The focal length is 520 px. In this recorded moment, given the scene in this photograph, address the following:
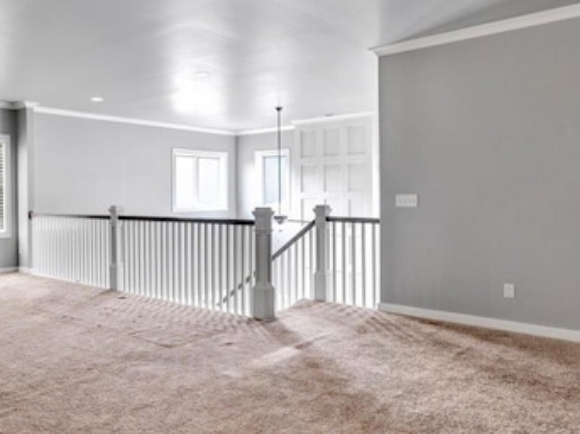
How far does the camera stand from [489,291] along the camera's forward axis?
4768 mm

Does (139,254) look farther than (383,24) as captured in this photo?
Yes

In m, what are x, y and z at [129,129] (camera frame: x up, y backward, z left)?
(1.60, -9.01, 2.93)

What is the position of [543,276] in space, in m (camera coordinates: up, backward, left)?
(-0.46, -4.55, -1.98)

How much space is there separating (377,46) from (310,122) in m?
4.63

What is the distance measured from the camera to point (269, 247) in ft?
16.3

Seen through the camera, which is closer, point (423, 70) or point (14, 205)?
point (423, 70)

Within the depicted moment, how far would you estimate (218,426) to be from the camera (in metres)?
2.65

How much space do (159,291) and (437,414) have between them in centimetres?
364

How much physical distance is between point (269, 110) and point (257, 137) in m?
2.47

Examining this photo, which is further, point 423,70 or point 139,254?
point 139,254

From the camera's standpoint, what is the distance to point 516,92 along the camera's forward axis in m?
4.58

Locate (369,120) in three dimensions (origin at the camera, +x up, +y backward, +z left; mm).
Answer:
(1630, -8940, -1279)

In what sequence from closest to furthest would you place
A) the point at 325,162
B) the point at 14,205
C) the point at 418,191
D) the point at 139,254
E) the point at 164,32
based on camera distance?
the point at 164,32, the point at 418,191, the point at 139,254, the point at 14,205, the point at 325,162

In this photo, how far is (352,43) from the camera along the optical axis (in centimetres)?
495

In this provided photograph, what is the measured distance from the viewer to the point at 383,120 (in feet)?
17.1

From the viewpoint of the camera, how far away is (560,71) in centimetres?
441

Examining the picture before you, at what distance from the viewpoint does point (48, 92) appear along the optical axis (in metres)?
6.45

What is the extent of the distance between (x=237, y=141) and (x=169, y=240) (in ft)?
19.4

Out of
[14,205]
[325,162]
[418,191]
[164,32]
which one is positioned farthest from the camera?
[325,162]

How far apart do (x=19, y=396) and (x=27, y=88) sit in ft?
15.3

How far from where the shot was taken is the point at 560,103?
4421 mm

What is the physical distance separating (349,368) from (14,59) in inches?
171
